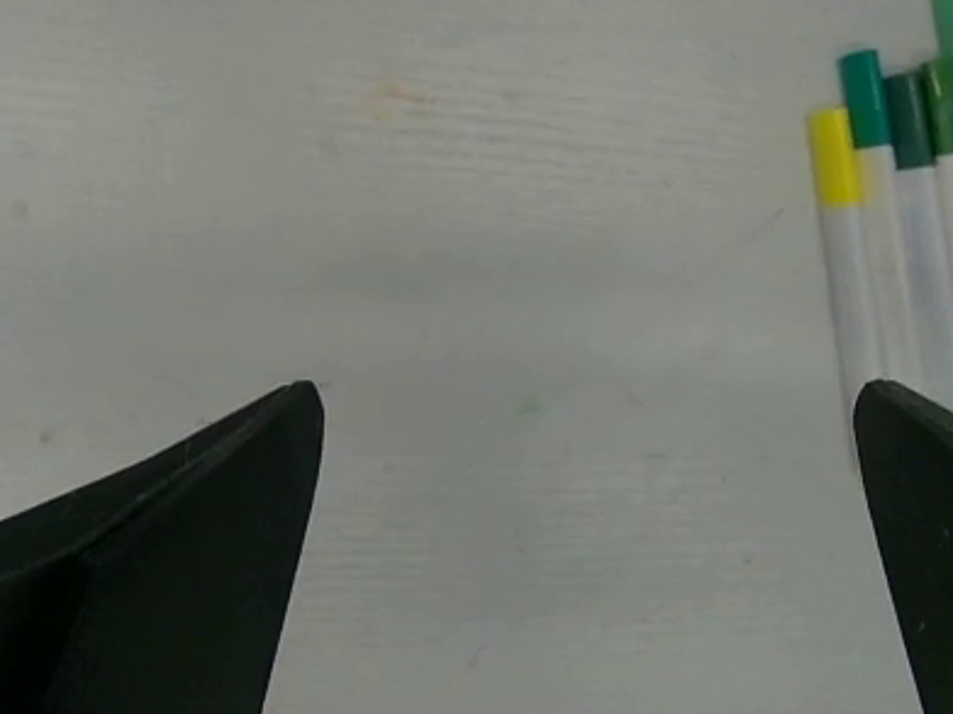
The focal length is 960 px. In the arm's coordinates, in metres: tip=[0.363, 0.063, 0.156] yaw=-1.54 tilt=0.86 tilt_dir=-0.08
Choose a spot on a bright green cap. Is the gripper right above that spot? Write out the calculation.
Bright green cap: pixel (859, 67)
Going straight down, the gripper lands at: (531, 288)
Gap right in the picture ≈ 0.102 m
Gap up in the picture ≈ 0.069 m
Picture right, in the arm's axes = (cos(yaw), sin(yaw)) = (cos(-1.54), sin(-1.54)) = (0.031, -1.000)
Picture up, in the arm's axes = (-sin(yaw), cos(yaw)) = (1.000, 0.031)
Move = gap right × picture right + gap up × picture up = 0.102 × (0.031, -1.000) + 0.069 × (1.000, 0.031) = (0.072, -0.100) m
Goal = tip + move = (0.363, 0.063) + (0.072, -0.100) = (0.435, -0.037) m
Length of the move = √(0.072² + (-0.100)²) = 0.123 m
Lined up (within 0.02 m)? 0.123 ≥ 0.02, so no
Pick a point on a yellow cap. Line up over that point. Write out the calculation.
Yellow cap: pixel (837, 179)
Going straight down, the gripper lands at: (531, 288)
Gap right in the picture ≈ 0.096 m
Gap up in the picture ≈ 0.034 m
Picture right, in the arm's axes = (cos(yaw), sin(yaw)) = (cos(-1.54), sin(-1.54)) = (0.031, -1.000)
Picture up, in the arm's axes = (-sin(yaw), cos(yaw)) = (1.000, 0.031)
Move = gap right × picture right + gap up × picture up = 0.096 × (0.031, -1.000) + 0.034 × (1.000, 0.031) = (0.037, -0.095) m
Goal = tip + move = (0.363, 0.063) + (0.037, -0.095) = (0.400, -0.032) m
Length of the move = √(0.037² + (-0.095)²) = 0.102 m
Lined up before moving (within 0.02 m)? 0.102 ≥ 0.02, so no
